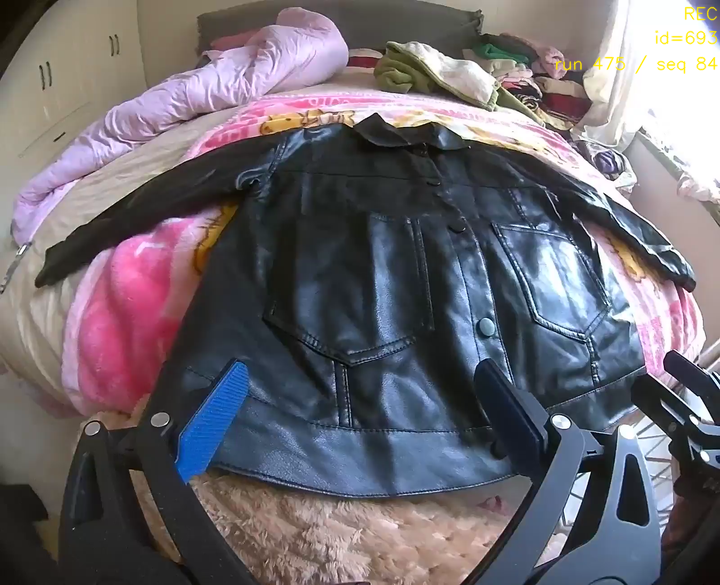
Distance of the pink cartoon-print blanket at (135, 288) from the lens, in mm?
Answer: 206mm.
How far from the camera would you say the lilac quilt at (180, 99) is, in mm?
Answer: 551mm.
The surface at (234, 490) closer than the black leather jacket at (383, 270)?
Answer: Yep.
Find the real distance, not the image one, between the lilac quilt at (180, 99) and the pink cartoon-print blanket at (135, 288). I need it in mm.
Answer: 724mm.
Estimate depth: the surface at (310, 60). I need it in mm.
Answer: 765mm.
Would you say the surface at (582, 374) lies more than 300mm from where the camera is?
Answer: Nope.
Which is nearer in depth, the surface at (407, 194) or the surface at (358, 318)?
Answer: The surface at (358, 318).
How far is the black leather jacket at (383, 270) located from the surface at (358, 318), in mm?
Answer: 50mm.
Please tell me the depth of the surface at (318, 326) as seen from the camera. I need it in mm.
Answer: 195mm.
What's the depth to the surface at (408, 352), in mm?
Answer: 195mm.
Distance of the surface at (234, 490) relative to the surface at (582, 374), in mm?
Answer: 282mm.
